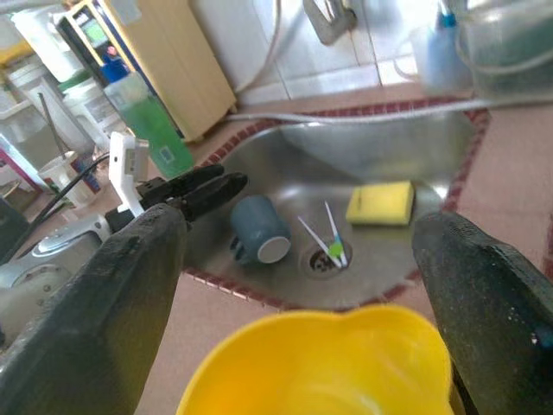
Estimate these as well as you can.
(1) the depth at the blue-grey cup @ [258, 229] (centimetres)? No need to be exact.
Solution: 55 cm.
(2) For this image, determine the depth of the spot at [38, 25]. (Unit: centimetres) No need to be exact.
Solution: 71 cm.
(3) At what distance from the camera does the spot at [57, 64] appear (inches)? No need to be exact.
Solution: 30 in.
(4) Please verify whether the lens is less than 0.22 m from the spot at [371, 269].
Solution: No.
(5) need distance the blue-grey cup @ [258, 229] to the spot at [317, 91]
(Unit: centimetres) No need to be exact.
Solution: 27 cm.
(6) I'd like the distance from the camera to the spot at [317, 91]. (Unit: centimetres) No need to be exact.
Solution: 63 cm.
